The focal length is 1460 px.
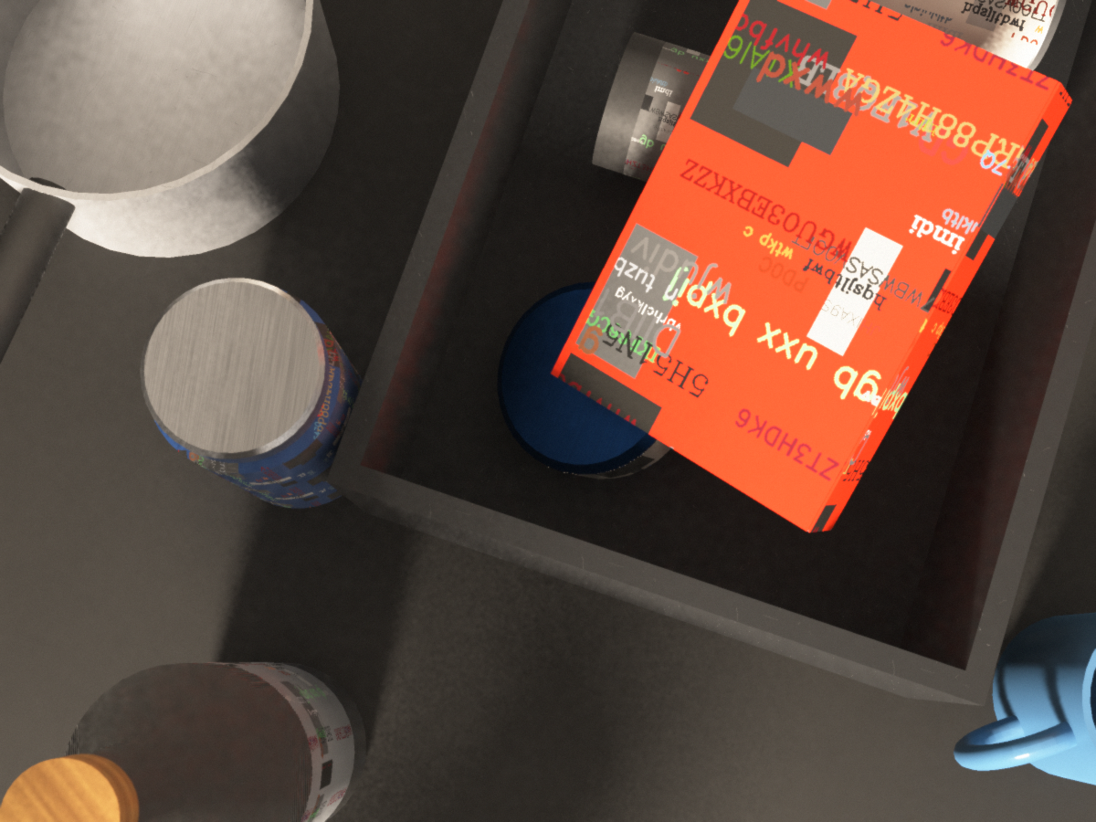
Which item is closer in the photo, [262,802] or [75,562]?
[262,802]

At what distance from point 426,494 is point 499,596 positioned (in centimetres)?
12.7

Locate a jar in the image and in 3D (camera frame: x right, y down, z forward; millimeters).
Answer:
[251,388], at (-107, -8, 530)

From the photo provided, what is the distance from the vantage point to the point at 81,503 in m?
0.677

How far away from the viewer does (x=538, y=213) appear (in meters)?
0.696

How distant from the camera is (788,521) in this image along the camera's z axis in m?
0.671

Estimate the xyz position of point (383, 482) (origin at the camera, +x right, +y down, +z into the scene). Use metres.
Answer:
(-0.063, 0.027, 0.557)

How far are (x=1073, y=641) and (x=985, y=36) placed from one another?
0.276m

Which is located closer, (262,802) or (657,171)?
(262,802)

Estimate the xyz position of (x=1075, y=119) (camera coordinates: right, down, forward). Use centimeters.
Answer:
(23.9, -13.2, 66.5)

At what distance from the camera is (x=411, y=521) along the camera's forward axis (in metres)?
0.619

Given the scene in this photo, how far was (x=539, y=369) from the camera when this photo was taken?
644 mm

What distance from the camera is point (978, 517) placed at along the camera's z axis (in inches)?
23.62

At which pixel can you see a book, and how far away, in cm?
(807, 243), 56.1 cm

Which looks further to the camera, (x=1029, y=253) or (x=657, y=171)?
(x=1029, y=253)

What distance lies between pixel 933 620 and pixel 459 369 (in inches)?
9.45

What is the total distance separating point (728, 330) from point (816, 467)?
6.4cm

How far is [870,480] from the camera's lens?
674 mm

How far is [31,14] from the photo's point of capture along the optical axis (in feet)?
2.340
